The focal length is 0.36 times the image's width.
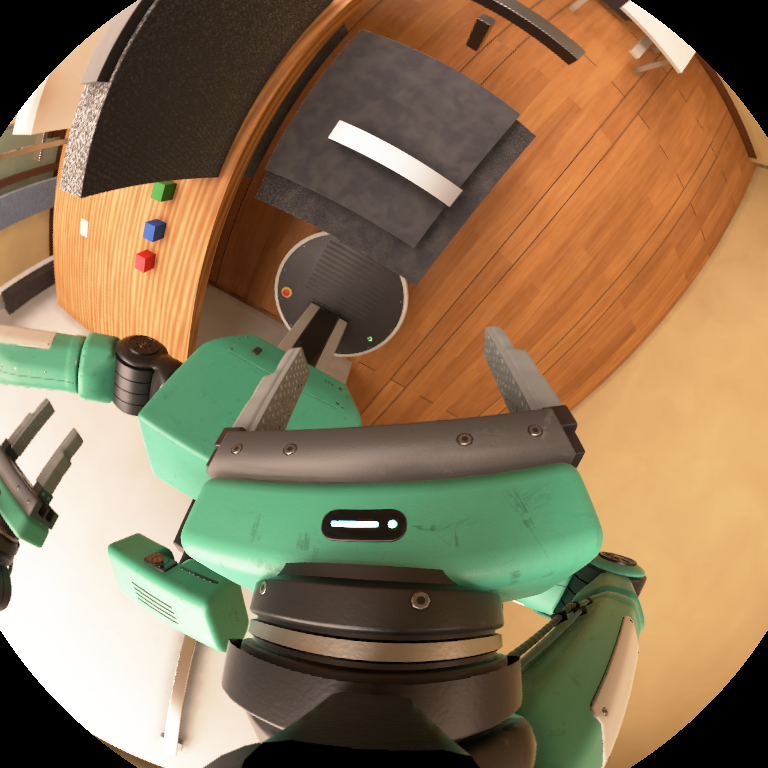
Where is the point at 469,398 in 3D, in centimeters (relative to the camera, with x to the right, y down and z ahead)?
(54.7, 9.3, 170.2)

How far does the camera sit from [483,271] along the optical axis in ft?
3.954

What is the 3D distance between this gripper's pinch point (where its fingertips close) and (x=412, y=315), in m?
1.280

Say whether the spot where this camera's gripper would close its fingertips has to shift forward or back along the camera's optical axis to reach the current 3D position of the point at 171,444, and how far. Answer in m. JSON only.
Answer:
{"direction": "forward", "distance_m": 0.110}

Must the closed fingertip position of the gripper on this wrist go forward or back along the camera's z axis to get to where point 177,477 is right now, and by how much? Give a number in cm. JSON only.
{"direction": "forward", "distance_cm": 17.2}

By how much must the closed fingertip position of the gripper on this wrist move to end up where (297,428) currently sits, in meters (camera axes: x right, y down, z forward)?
(-0.135, 0.087, 0.232)

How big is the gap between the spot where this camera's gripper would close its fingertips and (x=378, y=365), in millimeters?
1442

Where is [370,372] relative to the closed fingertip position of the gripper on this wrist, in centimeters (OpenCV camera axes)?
(-8.6, -4.8, 147.4)

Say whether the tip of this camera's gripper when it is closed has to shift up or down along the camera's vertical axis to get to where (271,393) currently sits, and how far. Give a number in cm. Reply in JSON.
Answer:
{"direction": "down", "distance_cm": 2.5}

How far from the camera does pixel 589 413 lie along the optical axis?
1539 millimetres

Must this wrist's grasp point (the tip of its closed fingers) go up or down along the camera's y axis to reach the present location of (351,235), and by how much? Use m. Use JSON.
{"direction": "up", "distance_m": 0.364}

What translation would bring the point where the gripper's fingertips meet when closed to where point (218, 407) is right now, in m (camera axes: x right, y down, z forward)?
(-0.237, 0.053, 0.173)

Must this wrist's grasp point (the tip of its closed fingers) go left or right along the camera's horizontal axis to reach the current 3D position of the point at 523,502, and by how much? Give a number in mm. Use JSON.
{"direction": "right", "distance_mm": 26}

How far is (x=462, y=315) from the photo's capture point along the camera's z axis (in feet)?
4.473

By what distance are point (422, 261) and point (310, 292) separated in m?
0.574

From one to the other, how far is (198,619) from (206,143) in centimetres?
70.5

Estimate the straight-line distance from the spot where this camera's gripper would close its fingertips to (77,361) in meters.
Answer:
0.469

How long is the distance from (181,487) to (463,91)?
3.241 ft

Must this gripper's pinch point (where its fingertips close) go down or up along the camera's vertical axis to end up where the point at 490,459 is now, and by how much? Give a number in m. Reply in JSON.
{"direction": "down", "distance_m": 0.039}

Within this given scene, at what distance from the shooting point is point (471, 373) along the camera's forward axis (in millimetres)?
1583
